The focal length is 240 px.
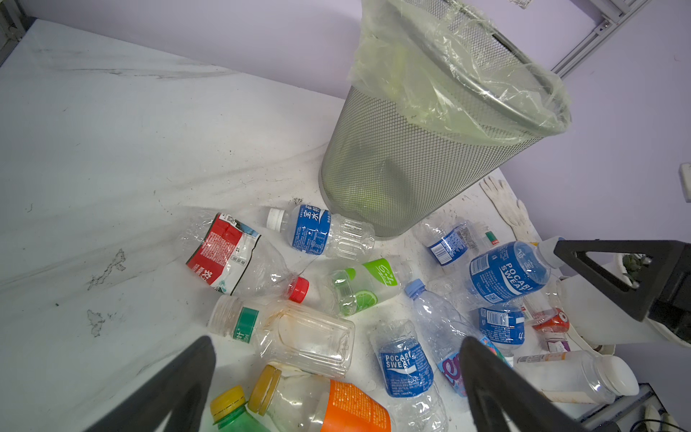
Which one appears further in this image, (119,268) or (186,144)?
(186,144)

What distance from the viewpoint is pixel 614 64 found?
615mm

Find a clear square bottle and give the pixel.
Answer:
(310,337)

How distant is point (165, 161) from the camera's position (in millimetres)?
365

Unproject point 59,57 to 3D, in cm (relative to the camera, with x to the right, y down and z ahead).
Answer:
(-43.6, -22.6, 37.9)

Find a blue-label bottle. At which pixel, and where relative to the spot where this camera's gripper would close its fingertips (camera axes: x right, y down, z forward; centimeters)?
[310,231], offset (-3.9, -2.7, 24.6)

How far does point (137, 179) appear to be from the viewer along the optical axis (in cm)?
33.7

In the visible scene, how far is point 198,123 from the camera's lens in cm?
42.1

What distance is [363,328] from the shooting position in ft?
1.18

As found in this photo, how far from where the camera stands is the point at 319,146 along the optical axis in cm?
51.1

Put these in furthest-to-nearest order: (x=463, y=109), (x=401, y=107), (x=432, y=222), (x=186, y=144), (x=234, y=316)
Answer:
(x=432, y=222), (x=186, y=144), (x=234, y=316), (x=401, y=107), (x=463, y=109)

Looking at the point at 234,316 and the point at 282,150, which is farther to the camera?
the point at 282,150

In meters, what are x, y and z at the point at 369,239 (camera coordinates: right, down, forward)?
(0.047, 0.039, 0.374)

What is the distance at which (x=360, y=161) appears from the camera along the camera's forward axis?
0.34 metres

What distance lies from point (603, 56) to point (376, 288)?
850 millimetres

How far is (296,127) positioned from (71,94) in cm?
34.2

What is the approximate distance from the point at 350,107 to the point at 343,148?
0.06 metres

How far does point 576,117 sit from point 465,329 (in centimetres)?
68.3

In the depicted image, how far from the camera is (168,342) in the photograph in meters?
0.27
